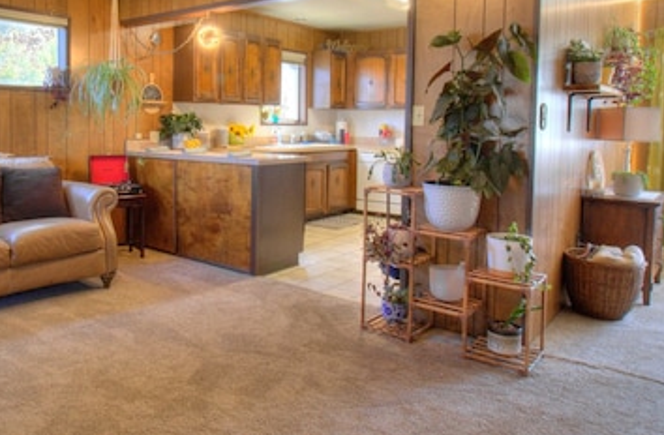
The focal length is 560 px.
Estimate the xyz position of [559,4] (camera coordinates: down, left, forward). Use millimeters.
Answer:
(-1196, -1236, 3289)

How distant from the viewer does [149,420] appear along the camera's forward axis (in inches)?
83.4

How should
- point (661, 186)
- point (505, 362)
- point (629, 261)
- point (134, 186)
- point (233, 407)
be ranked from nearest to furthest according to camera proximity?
point (233, 407), point (505, 362), point (629, 261), point (134, 186), point (661, 186)

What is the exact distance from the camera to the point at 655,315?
3.86m

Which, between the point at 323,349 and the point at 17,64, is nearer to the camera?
the point at 323,349

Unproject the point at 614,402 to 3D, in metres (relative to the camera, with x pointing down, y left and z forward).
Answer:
(0.74, -1.13, 2.63)

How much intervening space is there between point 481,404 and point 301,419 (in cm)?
77

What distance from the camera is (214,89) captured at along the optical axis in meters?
5.42

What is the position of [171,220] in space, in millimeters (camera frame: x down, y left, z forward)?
(24, 1358, 4562)

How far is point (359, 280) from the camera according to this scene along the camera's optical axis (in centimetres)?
428

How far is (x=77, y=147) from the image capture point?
174 inches

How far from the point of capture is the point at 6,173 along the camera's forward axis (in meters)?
3.43

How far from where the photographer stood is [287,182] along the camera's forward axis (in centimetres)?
438

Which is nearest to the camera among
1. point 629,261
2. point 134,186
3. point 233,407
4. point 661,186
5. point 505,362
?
point 233,407

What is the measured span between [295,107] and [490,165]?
15.2ft

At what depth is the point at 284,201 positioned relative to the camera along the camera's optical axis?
4.36m

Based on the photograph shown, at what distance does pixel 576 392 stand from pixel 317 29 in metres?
5.71

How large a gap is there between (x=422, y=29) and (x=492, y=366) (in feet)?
5.91

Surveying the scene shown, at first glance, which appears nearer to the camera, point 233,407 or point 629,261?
point 233,407

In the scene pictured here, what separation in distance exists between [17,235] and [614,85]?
405cm

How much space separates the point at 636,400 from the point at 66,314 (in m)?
2.84

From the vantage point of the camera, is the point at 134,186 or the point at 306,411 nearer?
the point at 306,411

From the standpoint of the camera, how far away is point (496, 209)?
3157mm
